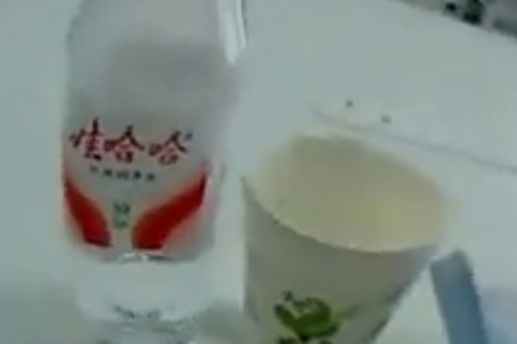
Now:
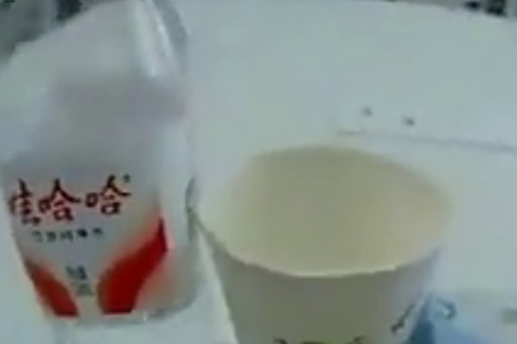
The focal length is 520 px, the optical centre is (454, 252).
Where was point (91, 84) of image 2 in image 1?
[175, 49]
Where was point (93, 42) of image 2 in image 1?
[182, 15]
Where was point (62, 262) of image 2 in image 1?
[110, 197]
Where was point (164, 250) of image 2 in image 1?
[199, 202]
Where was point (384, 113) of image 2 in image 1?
[364, 106]
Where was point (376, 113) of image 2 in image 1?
[357, 105]
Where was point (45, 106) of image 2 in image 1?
[130, 60]
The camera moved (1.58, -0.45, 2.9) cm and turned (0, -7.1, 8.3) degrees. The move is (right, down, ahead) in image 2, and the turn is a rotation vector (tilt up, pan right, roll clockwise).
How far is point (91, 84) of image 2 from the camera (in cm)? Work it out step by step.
Match in image 1: (175, 49)
Lens distortion: too large to triangulate
Depth ≈ 8.6 cm
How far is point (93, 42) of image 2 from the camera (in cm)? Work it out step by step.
Match in image 1: (182, 15)
Lens distortion: too large to triangulate
Depth ≈ 8.4 cm
